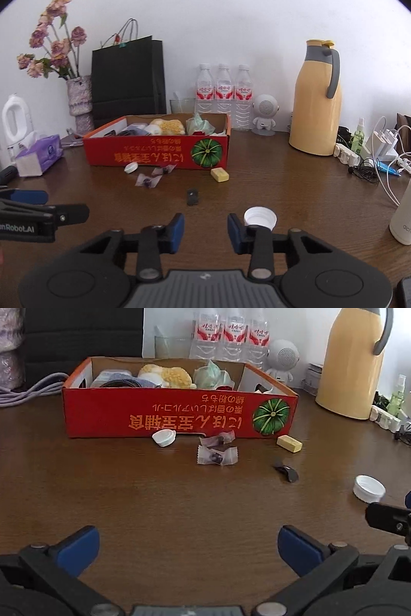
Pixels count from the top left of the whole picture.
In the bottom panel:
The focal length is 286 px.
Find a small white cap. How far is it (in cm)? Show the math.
Pixel: (164, 437)
Opposite edges: (155, 442), (176, 432)
Size in the image = √((176 − 155)² + (442 − 432)²) = 23 px
Physical size ≈ 3.0 cm
Depth = focal length × physical size ÷ size in the image = 286 × 3.0 ÷ 23 = 37.3 cm
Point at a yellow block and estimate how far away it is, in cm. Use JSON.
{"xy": [288, 443], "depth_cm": 38.3}
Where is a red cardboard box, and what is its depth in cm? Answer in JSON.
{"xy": [179, 419], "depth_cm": 37.4}
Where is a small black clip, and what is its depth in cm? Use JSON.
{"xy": [286, 470], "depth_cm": 32.8}
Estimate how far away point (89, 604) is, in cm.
6.1
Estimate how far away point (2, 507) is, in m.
0.23
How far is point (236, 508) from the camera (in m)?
0.27
